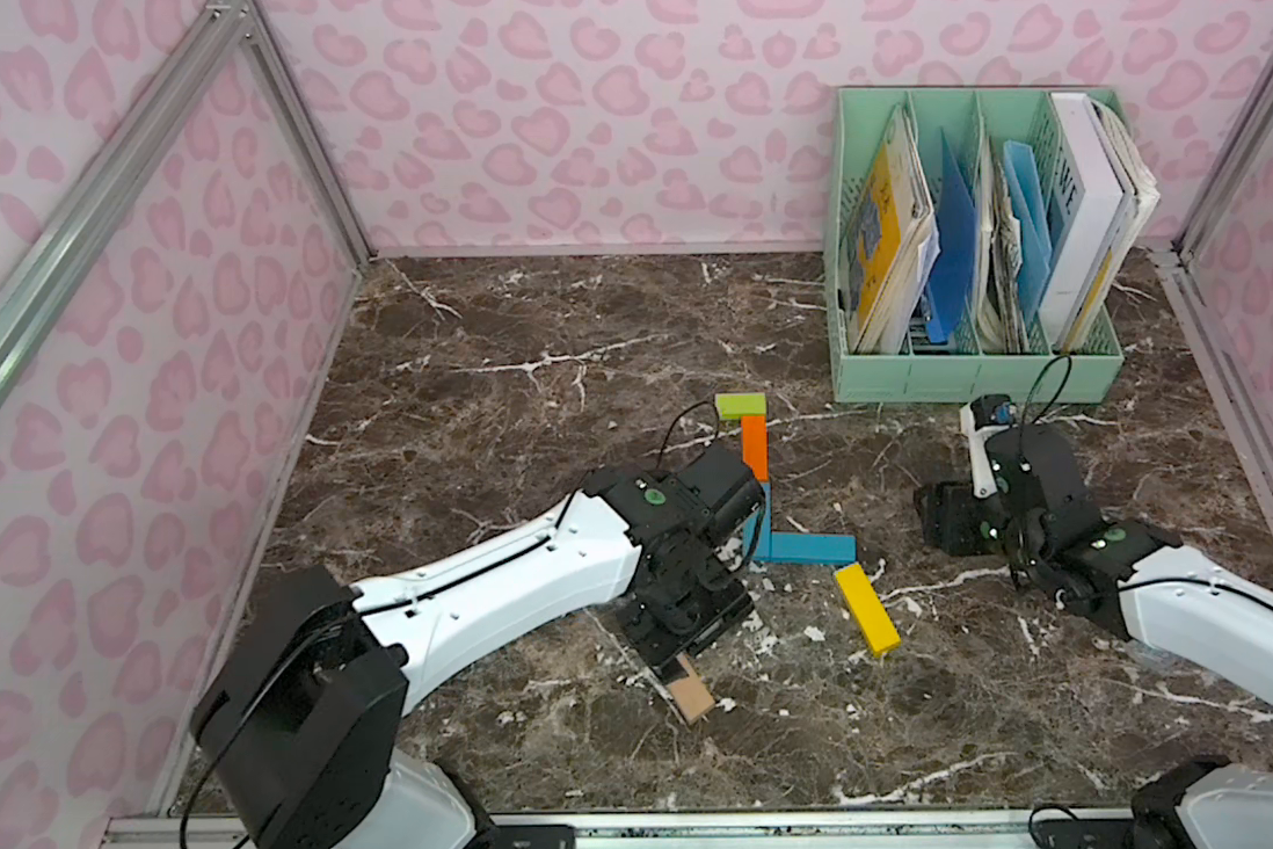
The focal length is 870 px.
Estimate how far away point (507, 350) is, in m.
1.130
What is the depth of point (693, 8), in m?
1.003
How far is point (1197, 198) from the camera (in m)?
1.205
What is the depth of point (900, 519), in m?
0.970
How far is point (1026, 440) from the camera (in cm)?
69.7
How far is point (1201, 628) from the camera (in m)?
0.557
